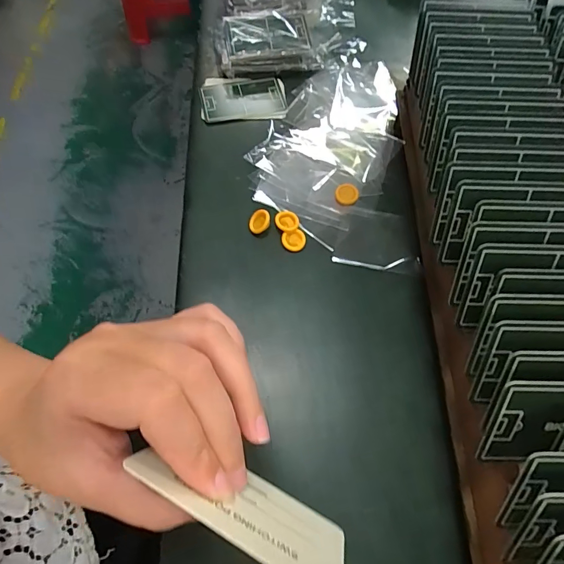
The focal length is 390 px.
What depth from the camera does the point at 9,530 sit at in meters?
0.28

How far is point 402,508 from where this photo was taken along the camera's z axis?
9.81 inches

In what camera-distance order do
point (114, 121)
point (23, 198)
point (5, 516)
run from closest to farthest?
1. point (5, 516)
2. point (23, 198)
3. point (114, 121)

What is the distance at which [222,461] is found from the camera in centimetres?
15.0

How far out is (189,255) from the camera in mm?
326

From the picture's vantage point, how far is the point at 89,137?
58.12 inches

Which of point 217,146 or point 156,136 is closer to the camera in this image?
point 217,146

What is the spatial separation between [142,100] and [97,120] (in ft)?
0.65

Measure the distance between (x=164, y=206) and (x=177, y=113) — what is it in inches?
18.60

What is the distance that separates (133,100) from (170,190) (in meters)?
0.59

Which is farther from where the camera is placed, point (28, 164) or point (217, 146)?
point (28, 164)

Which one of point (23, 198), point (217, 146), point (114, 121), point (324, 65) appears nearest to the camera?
point (217, 146)

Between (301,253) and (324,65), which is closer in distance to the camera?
(301,253)

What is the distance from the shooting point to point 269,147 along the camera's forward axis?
1.231 ft

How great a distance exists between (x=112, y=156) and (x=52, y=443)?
4.804 ft

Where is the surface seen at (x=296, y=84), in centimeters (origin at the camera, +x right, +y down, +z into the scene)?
(1.6, -21.0, 42.1)

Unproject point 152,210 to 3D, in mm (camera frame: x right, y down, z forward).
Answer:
(-413, -229, 1263)

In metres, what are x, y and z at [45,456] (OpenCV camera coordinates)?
(-0.097, 0.071, 0.161)

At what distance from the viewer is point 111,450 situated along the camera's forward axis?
0.16 metres

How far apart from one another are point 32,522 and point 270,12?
0.52 metres

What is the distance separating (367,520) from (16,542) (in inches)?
9.86

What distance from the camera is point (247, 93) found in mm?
426

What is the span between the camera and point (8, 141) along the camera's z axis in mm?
1452
